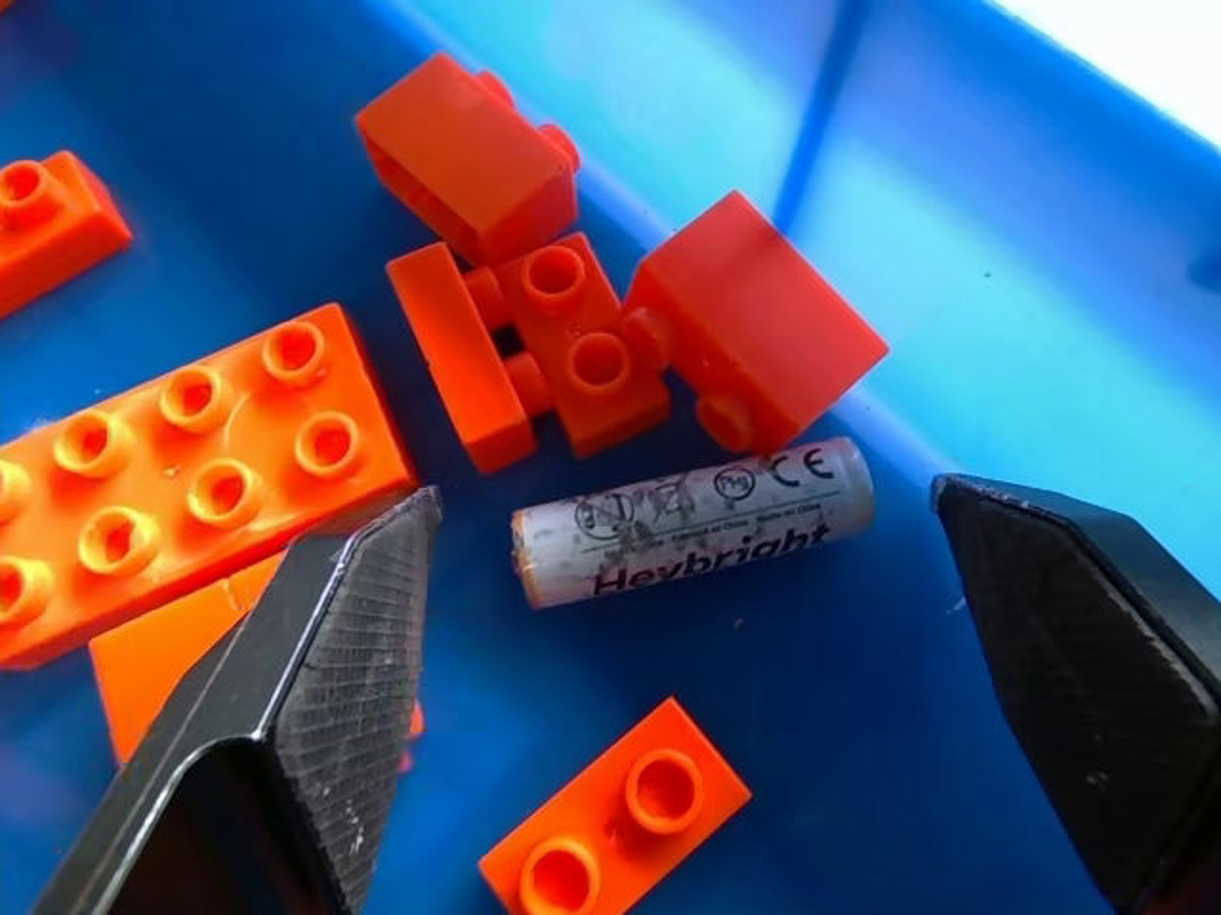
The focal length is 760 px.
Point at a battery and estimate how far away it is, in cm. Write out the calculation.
Pixel: (668, 528)
Opposite edges: (516, 563), (870, 483)
Apparent span = √((870 − 516)² + (563 − 483)²) = 363 px
True span ≈ 4.9 cm
Depth = focal length × true span / apparent span = 760 × 4.9 / 363 = 10.3 cm
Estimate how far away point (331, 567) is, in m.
0.071
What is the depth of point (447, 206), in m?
0.114
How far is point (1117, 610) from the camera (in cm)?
6.6
